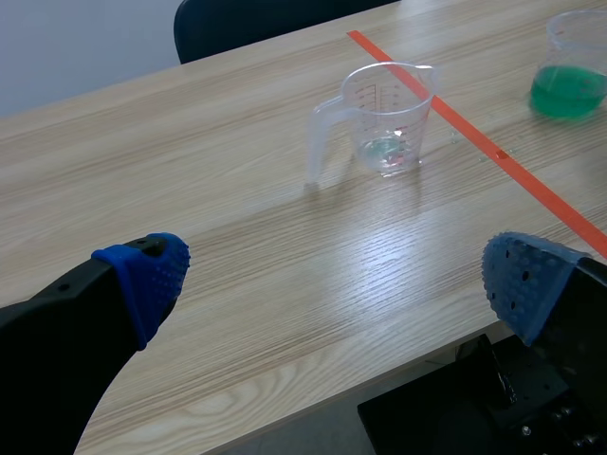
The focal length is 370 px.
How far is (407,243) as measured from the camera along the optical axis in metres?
0.349

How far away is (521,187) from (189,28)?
0.575m

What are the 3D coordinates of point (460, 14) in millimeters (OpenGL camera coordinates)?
(262, 377, -630)

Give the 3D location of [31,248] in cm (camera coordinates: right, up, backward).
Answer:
(-29.8, -1.5, -40.0)

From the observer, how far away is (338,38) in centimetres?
62.7

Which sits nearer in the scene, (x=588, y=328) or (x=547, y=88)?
(x=588, y=328)

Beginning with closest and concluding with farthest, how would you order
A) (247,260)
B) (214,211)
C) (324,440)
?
1. (247,260)
2. (214,211)
3. (324,440)

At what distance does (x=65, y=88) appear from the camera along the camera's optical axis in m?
0.731

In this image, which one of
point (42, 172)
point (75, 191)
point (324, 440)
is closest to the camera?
point (75, 191)

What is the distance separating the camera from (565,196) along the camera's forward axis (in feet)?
1.184

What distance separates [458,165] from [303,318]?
0.789 ft

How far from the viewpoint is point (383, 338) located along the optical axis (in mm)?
295

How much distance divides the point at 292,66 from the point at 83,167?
0.335m

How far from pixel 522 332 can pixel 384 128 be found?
288 mm

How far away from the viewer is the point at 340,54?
59.1cm

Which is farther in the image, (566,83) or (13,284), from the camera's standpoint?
(566,83)

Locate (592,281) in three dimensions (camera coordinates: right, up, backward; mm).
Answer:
(59, -10, -76)

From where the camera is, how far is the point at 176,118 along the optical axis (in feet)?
1.730

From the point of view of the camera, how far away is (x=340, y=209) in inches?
15.16

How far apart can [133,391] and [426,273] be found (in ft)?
0.852

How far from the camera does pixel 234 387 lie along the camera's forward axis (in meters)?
0.284

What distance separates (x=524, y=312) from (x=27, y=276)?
0.442 metres

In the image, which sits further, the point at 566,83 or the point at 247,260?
the point at 566,83
